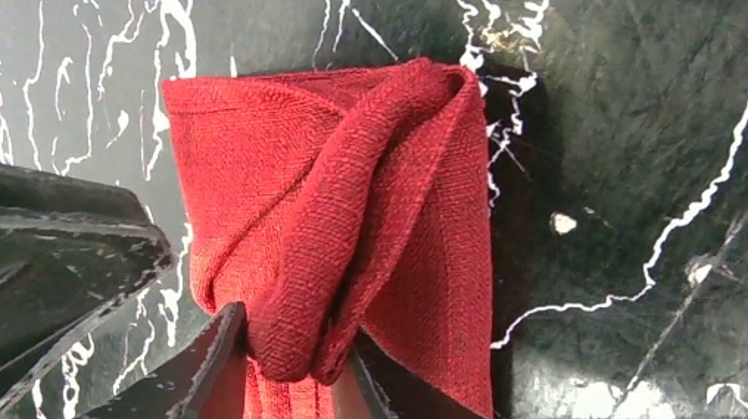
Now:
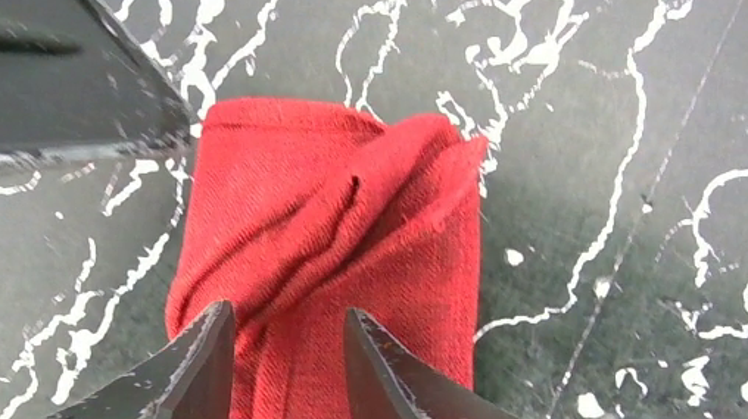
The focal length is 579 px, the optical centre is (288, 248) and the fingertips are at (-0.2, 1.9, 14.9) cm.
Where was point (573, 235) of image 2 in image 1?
[655, 190]
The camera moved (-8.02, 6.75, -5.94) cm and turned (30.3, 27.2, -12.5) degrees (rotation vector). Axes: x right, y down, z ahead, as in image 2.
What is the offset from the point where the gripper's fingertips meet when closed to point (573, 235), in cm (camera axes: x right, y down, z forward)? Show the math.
Same point in image 1: (655, 190)
Lens distortion: small
Corrected for the turn = (655, 190) rotated by (-30.3, -27.2, 12.5) degrees = (328, 551)
Parallax in y = 551 − 235 = 316 px
Pixels from centre = 551 − 248 = 303 px
Depth = (focal length × move down − pixels from centre × move ahead) / parallax = (579 × 6.75 − 303 × (-5.94)) / 316 = (3908.25 − (-1799.82)) / 316 = 5708.07 / 316 = 18.1 cm
Right of the camera = (x − centre x) × depth / focal length = (573 − 288) × 18.1 / 579 = 8.9 cm
Down from the camera = (y − centre y) × depth / focal length = (235 − 248) × 18.1 / 579 = -0.4 cm
Offset = (right, down, depth) − fingertips = (8.9, -0.4, 18.1) − (-0.2, 1.9, 14.9) = (9.1, -2.3, 3.2) cm
Would the fingertips close on that exact spot? no
